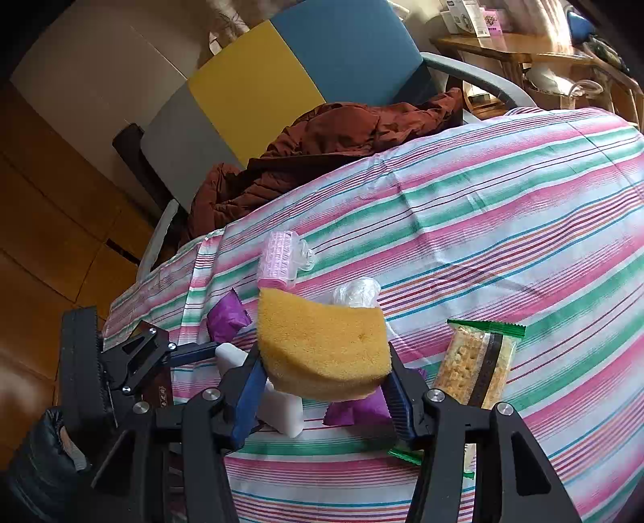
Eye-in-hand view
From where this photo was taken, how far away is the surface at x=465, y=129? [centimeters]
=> Looks like 25.9 centimetres.
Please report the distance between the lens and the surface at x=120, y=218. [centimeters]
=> I'd say 106.5 centimetres.
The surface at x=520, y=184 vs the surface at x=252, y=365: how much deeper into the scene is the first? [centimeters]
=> That's about 9.3 centimetres.
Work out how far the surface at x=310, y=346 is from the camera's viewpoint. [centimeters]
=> 9.5 centimetres.
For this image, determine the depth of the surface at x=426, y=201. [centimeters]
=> The depth is 23.7 centimetres.
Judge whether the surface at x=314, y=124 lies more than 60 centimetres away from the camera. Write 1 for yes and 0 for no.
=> 0
